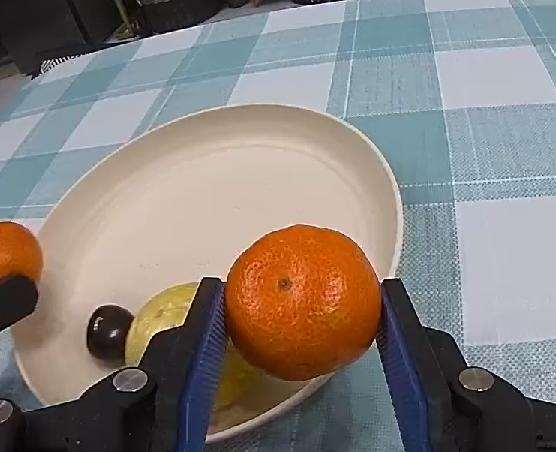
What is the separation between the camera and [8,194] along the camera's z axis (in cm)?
33.5

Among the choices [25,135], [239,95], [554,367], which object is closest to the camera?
[554,367]

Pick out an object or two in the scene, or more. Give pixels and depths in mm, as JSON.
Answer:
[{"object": "yellow citrus fruit", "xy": [167, 315], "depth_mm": 147}, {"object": "small dark fruit", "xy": [109, 330], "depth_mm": 184}]

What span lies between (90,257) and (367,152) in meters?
0.163

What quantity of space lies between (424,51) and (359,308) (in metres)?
0.263

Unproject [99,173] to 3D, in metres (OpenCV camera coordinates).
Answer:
(-0.109, -0.030, 0.265)

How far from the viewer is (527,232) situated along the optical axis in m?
0.186

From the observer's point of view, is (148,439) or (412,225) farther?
(412,225)

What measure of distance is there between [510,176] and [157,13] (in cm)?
174.3

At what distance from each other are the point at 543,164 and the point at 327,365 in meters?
0.172

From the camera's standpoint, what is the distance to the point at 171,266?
0.229 meters

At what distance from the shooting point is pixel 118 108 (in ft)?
1.231

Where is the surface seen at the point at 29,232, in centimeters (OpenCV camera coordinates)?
(-11.3, 0.5, 18.8)

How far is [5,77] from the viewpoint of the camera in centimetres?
216.5

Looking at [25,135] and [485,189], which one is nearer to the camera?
[485,189]

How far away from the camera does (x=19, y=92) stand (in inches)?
19.69

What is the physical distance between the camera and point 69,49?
1844 mm

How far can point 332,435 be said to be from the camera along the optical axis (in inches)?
6.10
